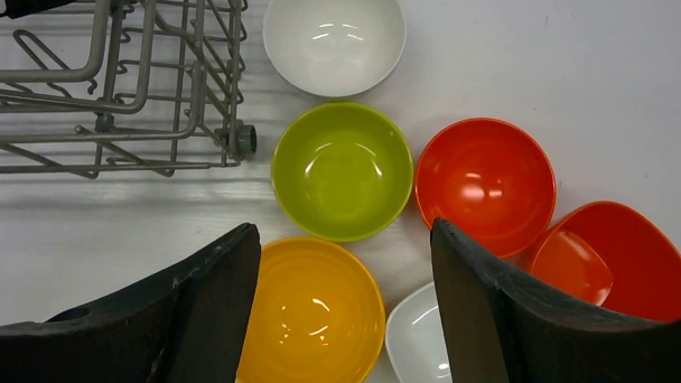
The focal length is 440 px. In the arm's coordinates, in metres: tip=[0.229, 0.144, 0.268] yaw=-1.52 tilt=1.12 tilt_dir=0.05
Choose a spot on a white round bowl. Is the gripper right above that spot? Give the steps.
White round bowl: pixel (334, 24)
Going straight down, the gripper lands at: (352, 262)
Offset right in the image ≈ -0.016 m
Offset up in the image ≈ 0.215 m
Image right, in the arm's axes = (cos(yaw), sin(yaw)) = (cos(-1.52), sin(-1.52)) = (0.051, -0.999)
Image up, in the arm's axes = (-sin(yaw), cos(yaw)) = (0.999, 0.051)
Move = offset right × image right + offset up × image up = -0.016 × (0.051, -0.999) + 0.215 × (0.999, 0.051) = (0.214, 0.027) m
New position = tip + move = (0.229, 0.144) + (0.214, 0.027) = (0.443, 0.171) m
Length of the move = √(0.214² + 0.027²) = 0.216 m
Lined up (within 0.02 m)? 0.216 ≥ 0.02, so no
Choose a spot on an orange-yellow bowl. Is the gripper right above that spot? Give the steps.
Orange-yellow bowl: pixel (317, 321)
Going straight down, the gripper lands at: (352, 262)
Offset right in the image ≈ -0.028 m
Offset up in the image ≈ -0.046 m
Image right, in the arm's axes = (cos(yaw), sin(yaw)) = (cos(-1.52), sin(-1.52)) = (0.051, -0.999)
Image up, in the arm's axes = (-sin(yaw), cos(yaw)) = (0.999, 0.051)
Move = offset right × image right + offset up × image up = -0.028 × (0.051, -0.999) + (-0.046) × (0.999, 0.051) = (-0.047, 0.026) m
New position = tip + move = (0.229, 0.144) + (-0.047, 0.026) = (0.182, 0.170) m
Length of the move = √((-0.047)² + 0.026²) = 0.054 m
Lined up (within 0.02 m)? 0.054 ≥ 0.02, so no
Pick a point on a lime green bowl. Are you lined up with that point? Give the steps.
Lime green bowl: pixel (342, 165)
Going straight down, the gripper lands at: (352, 262)
Offset right in the image ≈ -0.009 m
Offset up in the image ≈ 0.088 m
Image right, in the arm's axes = (cos(yaw), sin(yaw)) = (cos(-1.52), sin(-1.52)) = (0.051, -0.999)
Image up, in the arm's axes = (-sin(yaw), cos(yaw)) = (0.999, 0.051)
Move = offset right × image right + offset up × image up = -0.009 × (0.051, -0.999) + 0.088 × (0.999, 0.051) = (0.087, 0.013) m
New position = tip + move = (0.229, 0.144) + (0.087, 0.013) = (0.316, 0.157) m
Length of the move = √(0.087² + 0.013²) = 0.088 m
Lined up (within 0.02 m)? 0.088 ≥ 0.02, so no
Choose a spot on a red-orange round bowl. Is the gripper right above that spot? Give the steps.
Red-orange round bowl: pixel (484, 175)
Going straight down, the gripper lands at: (352, 262)
Offset right in the image ≈ 0.114 m
Offset up in the image ≈ 0.074 m
Image right, in the arm's axes = (cos(yaw), sin(yaw)) = (cos(-1.52), sin(-1.52)) = (0.051, -0.999)
Image up, in the arm's axes = (-sin(yaw), cos(yaw)) = (0.999, 0.051)
Move = offset right × image right + offset up × image up = 0.114 × (0.051, -0.999) + 0.074 × (0.999, 0.051) = (0.080, -0.110) m
New position = tip + move = (0.229, 0.144) + (0.080, -0.110) = (0.309, 0.034) m
Length of the move = √(0.080² + (-0.110)²) = 0.136 m
Lined up (within 0.02 m)? 0.136 ≥ 0.02, so no
